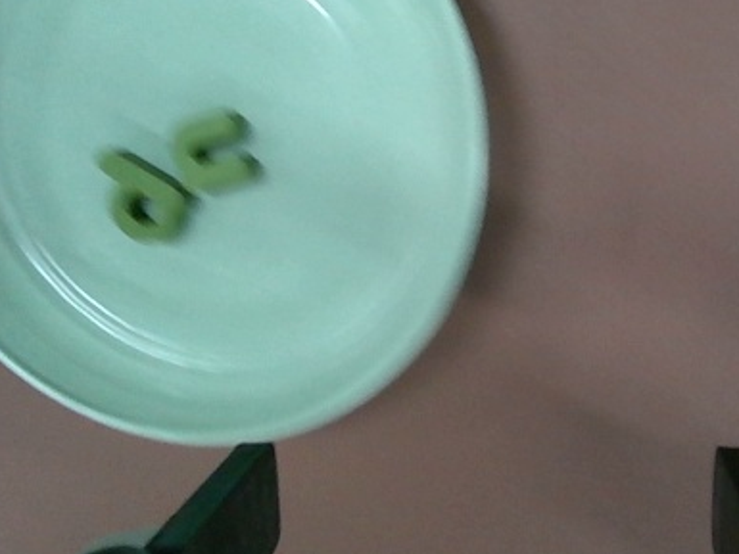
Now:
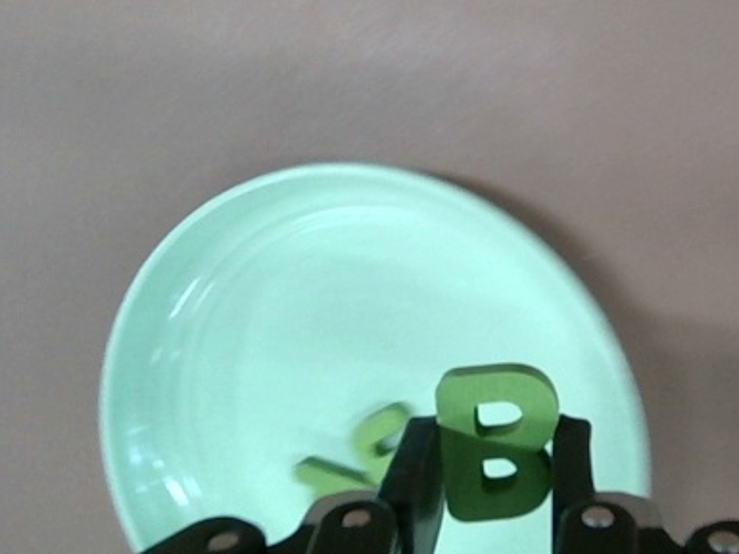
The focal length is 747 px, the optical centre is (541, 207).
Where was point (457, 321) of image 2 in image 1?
[329, 44]
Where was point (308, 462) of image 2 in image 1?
[120, 156]
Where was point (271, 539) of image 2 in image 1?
[56, 229]
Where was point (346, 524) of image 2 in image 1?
on the gripper
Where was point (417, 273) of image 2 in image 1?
out of view
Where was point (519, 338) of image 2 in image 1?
[390, 80]
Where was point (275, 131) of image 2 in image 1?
out of view
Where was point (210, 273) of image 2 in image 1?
out of view
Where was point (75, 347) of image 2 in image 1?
out of view
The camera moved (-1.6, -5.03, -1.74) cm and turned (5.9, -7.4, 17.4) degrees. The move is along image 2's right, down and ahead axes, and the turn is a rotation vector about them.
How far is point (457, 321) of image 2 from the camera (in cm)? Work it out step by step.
Same point in image 1: (329, 44)
Lens distortion: small
With the camera's turn undone = (329, 44) rotated by (-5.9, 7.4, -17.4) degrees = (405, 179)
Shift in y = 179 - 321 = -142 px
Pixels from centre = 179 - 207 = -28 px
Depth = (focal length * move down - pixels from centre * move ahead) / shift = (747 * (-5.03) - (-28) * (-1.74)) / (-142) = (-3757.41 - 48.72) / (-142) = -3806.13 / (-142) = 26.8 cm
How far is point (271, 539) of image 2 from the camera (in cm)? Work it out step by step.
Same point in image 1: (56, 229)
Lens distortion: small
With the camera's turn undone = (56, 229) rotated by (-5.9, 7.4, -17.4) degrees = (213, 424)
Shift in y = 424 - 539 = -115 px
Pixels from centre = 424 - 207 = 217 px
Depth = (focal length * move down - pixels from centre * move ahead) / shift = (747 * (-5.03) - 217 * (-1.74)) / (-115) = (-3757.41 - (-377.58)) / (-115) = -3379.83 / (-115) = 29.4 cm
